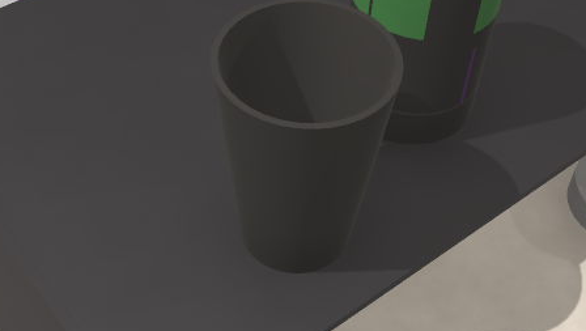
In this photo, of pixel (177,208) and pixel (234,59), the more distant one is pixel (177,208).
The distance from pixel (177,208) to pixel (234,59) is 10.0 centimeters.
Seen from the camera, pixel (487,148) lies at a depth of 49.1 centimeters.
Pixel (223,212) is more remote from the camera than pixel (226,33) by 8.0 centimeters.
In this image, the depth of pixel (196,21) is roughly 55.0 centimeters.
